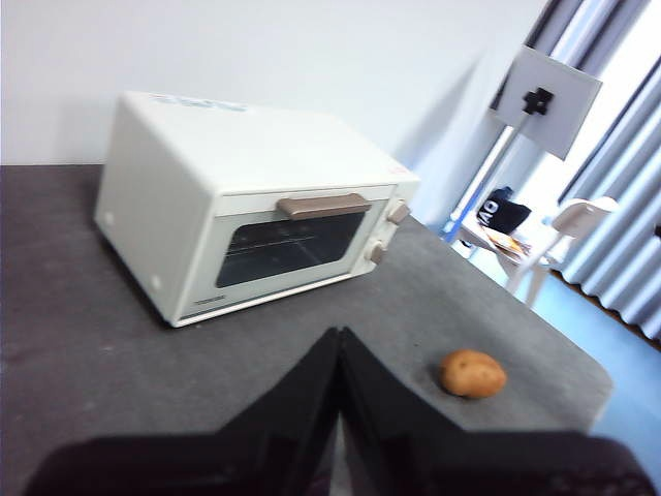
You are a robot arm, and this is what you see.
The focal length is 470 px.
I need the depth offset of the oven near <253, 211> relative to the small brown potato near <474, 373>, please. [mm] roughly -147 millimeters
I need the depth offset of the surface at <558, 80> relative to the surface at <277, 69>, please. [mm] roughly 313 millimeters
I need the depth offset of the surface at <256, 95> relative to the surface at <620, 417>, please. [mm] roughly -1271 millimeters
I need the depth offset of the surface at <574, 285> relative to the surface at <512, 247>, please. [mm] roughly 1237 millimeters
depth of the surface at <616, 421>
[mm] roughly 2123 millimeters
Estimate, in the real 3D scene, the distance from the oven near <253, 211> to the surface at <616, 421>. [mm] roughly 2276 millimeters
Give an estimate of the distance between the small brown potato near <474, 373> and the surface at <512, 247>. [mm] roughly 1520 millimeters
